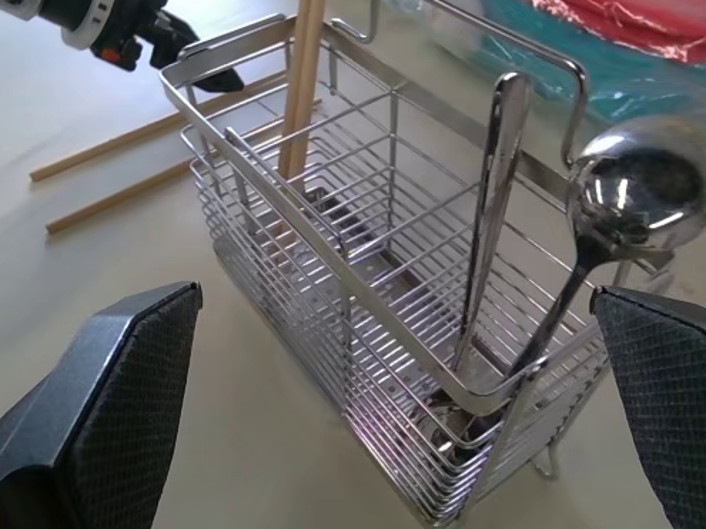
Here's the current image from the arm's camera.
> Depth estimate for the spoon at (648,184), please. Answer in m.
0.185 metres, roughly.
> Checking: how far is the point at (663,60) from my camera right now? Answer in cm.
41.1 centimetres from the camera.
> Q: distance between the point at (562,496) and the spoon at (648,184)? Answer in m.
Just about 0.157 metres.
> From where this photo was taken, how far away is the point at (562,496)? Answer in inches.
It's about 10.6 inches away.
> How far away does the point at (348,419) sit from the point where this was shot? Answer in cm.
Its depth is about 28.6 centimetres.
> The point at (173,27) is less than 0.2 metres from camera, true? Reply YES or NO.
NO
